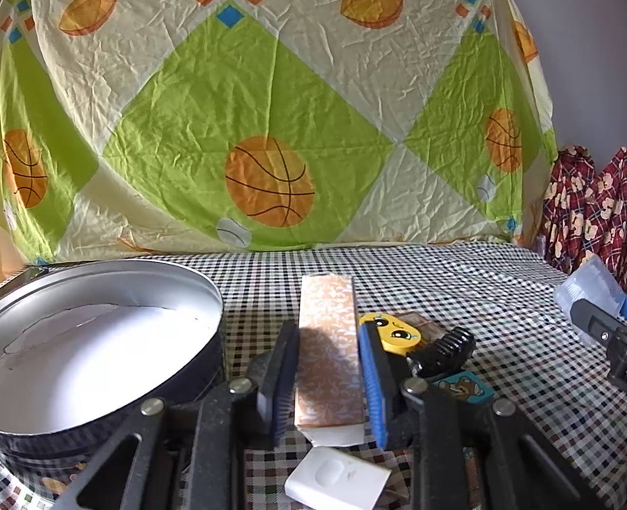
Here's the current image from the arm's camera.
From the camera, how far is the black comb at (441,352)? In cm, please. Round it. 20cm
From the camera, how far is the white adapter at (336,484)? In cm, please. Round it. 12cm
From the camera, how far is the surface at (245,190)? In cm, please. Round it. 48cm
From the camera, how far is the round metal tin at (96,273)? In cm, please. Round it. 29cm
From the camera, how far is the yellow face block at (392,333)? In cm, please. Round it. 24cm
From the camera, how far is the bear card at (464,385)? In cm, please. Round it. 17cm
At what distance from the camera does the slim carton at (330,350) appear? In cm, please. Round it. 12cm
